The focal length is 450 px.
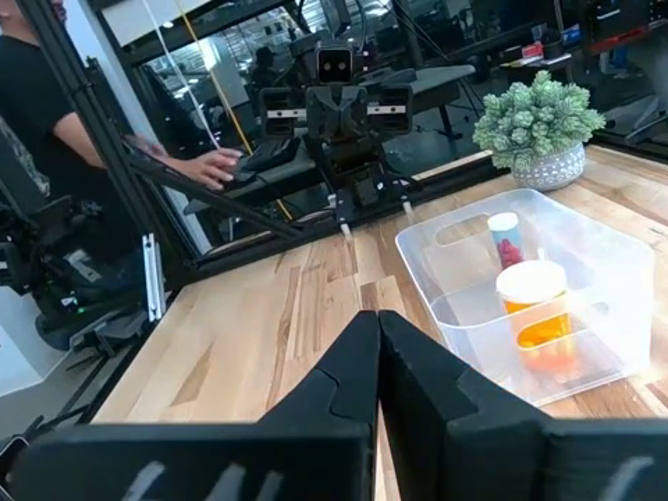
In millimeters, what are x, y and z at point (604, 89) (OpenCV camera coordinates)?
(2104, -1250, 3448)

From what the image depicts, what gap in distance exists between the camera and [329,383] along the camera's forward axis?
0.068 meters

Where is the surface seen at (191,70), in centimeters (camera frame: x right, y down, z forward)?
(-113.2, -143.0, 357.0)

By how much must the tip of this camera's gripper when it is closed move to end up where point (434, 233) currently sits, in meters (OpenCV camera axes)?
(0.087, -0.035, 0.330)

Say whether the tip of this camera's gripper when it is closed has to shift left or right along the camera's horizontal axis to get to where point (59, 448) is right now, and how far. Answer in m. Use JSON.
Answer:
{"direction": "left", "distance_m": 0.033}

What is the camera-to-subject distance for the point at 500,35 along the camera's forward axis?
351.5 cm

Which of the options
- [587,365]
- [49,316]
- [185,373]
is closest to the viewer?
[587,365]

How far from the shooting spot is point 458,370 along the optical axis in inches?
2.84

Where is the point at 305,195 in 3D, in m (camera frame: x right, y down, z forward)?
(-0.070, -0.135, 1.114)

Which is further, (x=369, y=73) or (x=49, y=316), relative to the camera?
(x=49, y=316)

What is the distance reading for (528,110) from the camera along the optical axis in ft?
1.819

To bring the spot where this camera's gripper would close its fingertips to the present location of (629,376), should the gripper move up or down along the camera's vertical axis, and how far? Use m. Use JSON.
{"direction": "down", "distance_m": 0.064}

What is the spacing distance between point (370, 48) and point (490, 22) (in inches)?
135.93

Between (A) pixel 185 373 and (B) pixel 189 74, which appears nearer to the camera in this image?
(A) pixel 185 373

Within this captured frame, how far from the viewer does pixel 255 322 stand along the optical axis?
1.841 ft

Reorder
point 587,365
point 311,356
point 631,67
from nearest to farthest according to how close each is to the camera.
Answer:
1. point 587,365
2. point 311,356
3. point 631,67

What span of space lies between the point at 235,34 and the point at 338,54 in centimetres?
336.3

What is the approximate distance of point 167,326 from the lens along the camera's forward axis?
64.8 centimetres

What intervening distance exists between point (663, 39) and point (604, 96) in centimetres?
89.0

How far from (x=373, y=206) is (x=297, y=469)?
0.716m

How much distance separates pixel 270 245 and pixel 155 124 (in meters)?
3.237

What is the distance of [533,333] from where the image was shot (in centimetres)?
28.4

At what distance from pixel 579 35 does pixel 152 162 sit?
2.196m

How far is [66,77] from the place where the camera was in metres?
0.658

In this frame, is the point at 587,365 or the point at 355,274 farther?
the point at 355,274

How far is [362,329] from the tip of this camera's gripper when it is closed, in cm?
1.8

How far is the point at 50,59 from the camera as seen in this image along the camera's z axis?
64.9 cm
